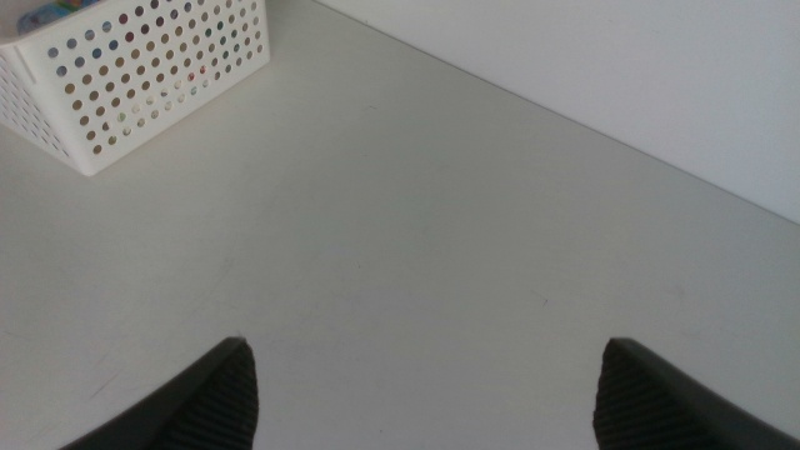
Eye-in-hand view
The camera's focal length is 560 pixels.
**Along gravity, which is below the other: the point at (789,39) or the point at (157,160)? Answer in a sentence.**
It's the point at (157,160).

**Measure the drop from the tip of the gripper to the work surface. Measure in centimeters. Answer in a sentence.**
I'd estimate 24.0 centimetres.

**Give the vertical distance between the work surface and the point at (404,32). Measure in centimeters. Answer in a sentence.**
Its height is 3.0 centimetres.

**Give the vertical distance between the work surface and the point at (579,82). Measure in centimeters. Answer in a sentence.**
Its height is 5.2 centimetres.

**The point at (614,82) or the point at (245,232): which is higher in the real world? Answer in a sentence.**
The point at (614,82) is higher.

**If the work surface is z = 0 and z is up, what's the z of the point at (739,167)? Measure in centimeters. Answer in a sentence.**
Its height is 3.0 centimetres.

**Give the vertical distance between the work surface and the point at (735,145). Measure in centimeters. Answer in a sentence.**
Its height is 4.9 centimetres.

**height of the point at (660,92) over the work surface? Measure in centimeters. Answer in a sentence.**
It's 7.1 centimetres up.

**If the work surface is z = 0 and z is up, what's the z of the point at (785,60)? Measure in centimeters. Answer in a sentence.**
Its height is 13.3 centimetres.

